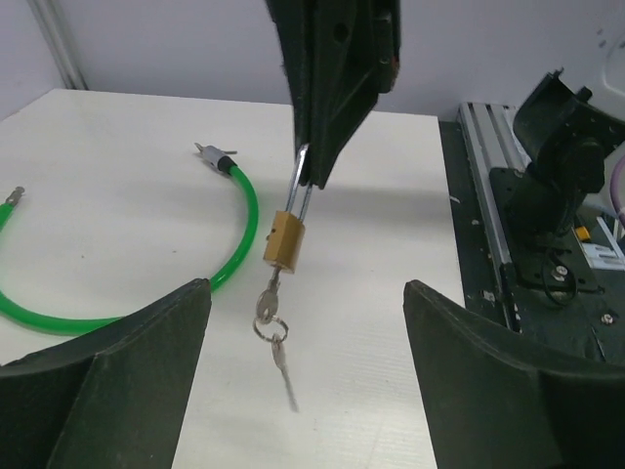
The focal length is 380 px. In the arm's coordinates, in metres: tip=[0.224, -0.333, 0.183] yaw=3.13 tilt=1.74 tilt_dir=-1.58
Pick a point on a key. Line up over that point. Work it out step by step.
Key: at (276, 357)
Spot straight below the gripper: (305, 454)
Offset right in the image ≈ -0.025 m
Offset up in the image ≈ 0.069 m
Image right, in the arm's axes = (cos(yaw), sin(yaw)) = (cos(3.13), sin(3.13)) = (-1.000, 0.012)
Image up, in the arm's axes = (-sin(yaw), cos(yaw)) = (-0.012, -1.000)
Move = offset right × image right + offset up × image up = -0.025 × (-1.000, 0.012) + 0.069 × (-0.012, -1.000) = (0.024, -0.069) m
Goal = tip + move = (0.224, -0.333) + (0.024, -0.069) = (0.248, -0.402) m
Length of the move = √(0.024² + (-0.069)²) = 0.073 m
Lined up before the move (within 0.02 m)? 0.073 ≥ 0.02, so no
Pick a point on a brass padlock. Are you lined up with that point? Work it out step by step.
Brass padlock: at (285, 238)
Spot straight below the gripper: (305, 454)
Offset right in the image ≈ -0.010 m
Offset up in the image ≈ 0.043 m
Image right, in the arm's axes = (cos(yaw), sin(yaw)) = (cos(3.13), sin(3.13)) = (-1.000, 0.012)
Image up, in the arm's axes = (-sin(yaw), cos(yaw)) = (-0.012, -1.000)
Move = offset right × image right + offset up × image up = -0.010 × (-1.000, 0.012) + 0.043 × (-0.012, -1.000) = (0.009, -0.043) m
Goal = tip + move = (0.224, -0.333) + (0.009, -0.043) = (0.233, -0.376) m
Length of the move = √(0.009² + (-0.043)²) = 0.044 m
Lined up (within 0.02 m)? 0.044 ≥ 0.02, so no
